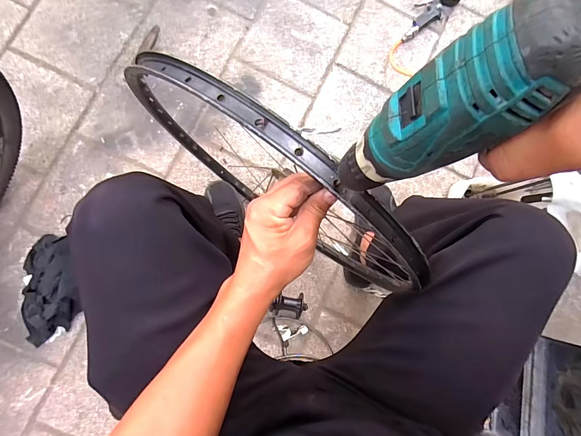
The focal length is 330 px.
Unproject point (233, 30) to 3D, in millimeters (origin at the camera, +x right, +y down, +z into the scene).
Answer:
(-154, -505, 898)

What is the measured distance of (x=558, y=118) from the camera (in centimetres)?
15.4

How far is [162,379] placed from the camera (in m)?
0.31

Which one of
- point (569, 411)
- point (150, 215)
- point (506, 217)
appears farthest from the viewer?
point (569, 411)

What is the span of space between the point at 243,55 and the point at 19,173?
0.62 m

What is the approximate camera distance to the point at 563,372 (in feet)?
2.54

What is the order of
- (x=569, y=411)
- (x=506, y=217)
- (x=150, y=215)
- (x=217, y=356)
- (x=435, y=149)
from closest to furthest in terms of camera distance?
(x=435, y=149)
(x=217, y=356)
(x=150, y=215)
(x=506, y=217)
(x=569, y=411)

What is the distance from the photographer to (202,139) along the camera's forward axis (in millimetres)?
872

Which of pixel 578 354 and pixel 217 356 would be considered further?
pixel 578 354

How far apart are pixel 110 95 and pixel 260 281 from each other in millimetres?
764

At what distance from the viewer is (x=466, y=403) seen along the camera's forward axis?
1.361ft

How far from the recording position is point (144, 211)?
0.34 meters

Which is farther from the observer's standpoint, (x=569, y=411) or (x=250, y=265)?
(x=569, y=411)

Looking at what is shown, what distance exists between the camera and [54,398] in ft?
2.41

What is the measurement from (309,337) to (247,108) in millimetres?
671

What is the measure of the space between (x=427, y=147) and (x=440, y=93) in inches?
1.26

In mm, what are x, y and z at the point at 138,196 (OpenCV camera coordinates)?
(-158, -22, 342)

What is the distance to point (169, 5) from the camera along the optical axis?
880mm

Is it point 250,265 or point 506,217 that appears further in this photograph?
point 506,217

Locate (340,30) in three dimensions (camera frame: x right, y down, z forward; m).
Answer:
(0.139, -0.526, 0.939)

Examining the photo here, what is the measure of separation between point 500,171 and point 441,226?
348 millimetres

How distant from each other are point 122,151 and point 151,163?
0.240 ft

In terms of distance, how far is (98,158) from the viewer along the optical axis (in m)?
0.81
